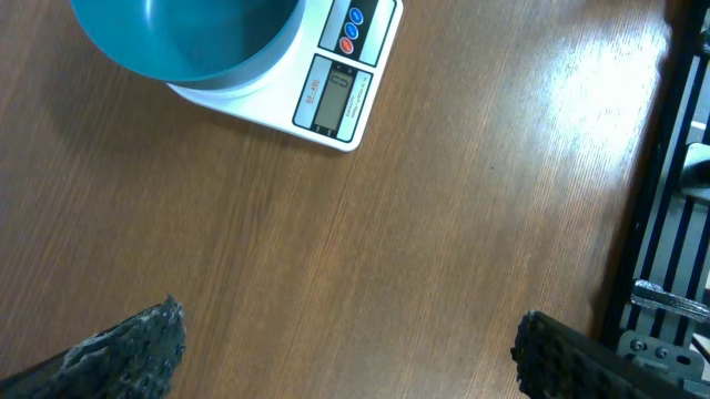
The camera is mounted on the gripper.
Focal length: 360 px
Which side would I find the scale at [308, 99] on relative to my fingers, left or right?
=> Left, I think.
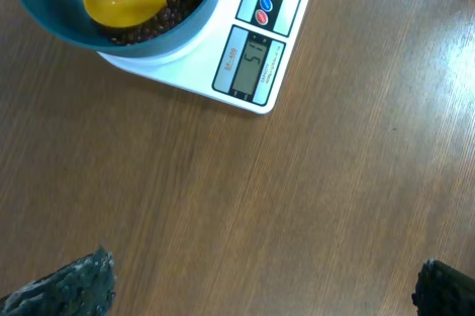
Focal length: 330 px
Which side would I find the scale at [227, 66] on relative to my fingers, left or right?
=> Left, I think.
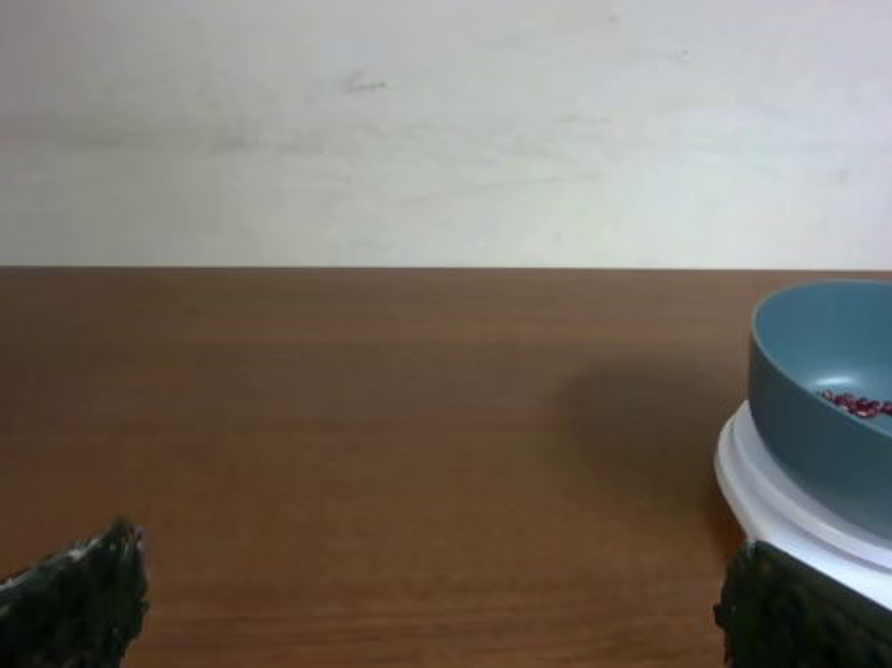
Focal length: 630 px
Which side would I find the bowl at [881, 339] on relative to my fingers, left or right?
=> Right, I think.
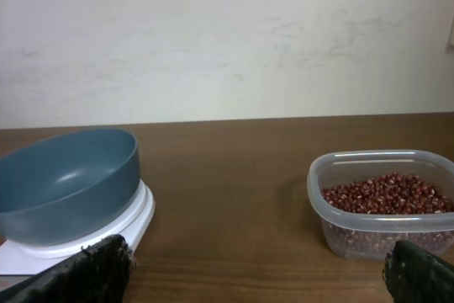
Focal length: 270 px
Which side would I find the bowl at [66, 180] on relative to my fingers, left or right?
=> Left, I think.
